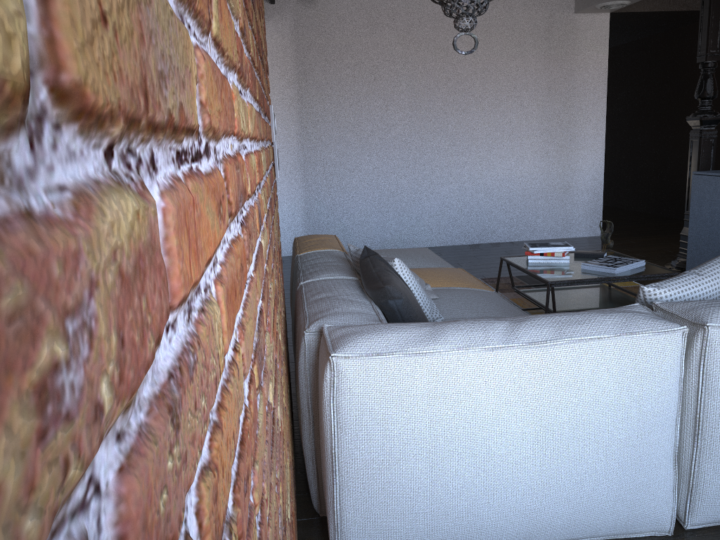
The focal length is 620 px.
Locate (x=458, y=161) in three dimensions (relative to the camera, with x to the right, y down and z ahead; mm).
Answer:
(1071, -1230, 6807)

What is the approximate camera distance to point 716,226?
15.3ft

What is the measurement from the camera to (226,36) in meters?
0.53

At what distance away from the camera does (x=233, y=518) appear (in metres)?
0.37

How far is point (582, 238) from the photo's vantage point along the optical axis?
7094 millimetres

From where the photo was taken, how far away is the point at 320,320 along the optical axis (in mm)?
1960

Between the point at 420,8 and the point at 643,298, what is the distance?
5221mm

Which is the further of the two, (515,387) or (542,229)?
(542,229)

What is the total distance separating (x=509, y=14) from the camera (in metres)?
6.56

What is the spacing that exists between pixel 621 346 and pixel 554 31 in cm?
581

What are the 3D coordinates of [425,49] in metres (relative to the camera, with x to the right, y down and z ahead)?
(0.68, -2.35, 6.53)

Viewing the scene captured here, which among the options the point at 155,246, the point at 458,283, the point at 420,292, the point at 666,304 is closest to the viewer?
the point at 155,246

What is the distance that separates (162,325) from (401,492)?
63.4 inches

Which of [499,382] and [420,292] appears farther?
[420,292]

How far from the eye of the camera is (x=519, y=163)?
6.90 meters

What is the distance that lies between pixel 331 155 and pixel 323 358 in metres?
5.15

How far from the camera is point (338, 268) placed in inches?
108

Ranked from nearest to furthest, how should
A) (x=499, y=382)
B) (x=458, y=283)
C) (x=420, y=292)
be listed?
(x=499, y=382) < (x=420, y=292) < (x=458, y=283)

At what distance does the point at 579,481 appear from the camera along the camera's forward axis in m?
1.74

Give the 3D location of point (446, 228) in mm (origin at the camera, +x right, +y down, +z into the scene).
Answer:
(967, -503, 6946)

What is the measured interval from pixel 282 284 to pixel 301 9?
15.8ft

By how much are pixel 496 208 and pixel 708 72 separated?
2.52 metres

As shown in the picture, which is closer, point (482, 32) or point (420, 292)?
point (420, 292)
